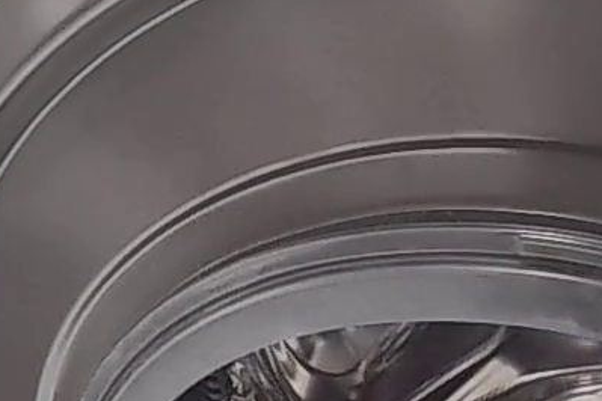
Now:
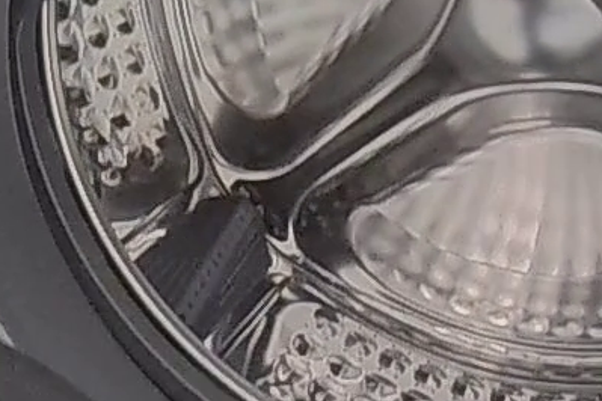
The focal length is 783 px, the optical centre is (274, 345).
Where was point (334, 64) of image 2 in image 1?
[407, 339]
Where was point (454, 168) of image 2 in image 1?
out of view
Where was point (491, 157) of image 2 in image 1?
out of view
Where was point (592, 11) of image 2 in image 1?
out of view
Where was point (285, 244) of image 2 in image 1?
out of view
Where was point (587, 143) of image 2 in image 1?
out of view
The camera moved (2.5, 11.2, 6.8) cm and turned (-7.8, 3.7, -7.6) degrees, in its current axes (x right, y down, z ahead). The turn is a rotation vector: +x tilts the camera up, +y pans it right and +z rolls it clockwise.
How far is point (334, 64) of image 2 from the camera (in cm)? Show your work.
Same point in image 1: (407, 339)
Lens distortion: too large to triangulate
Depth ≈ 48.8 cm
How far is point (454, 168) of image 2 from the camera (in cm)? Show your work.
Same point in image 1: out of view, so can't triangulate
Depth ≈ 49.1 cm
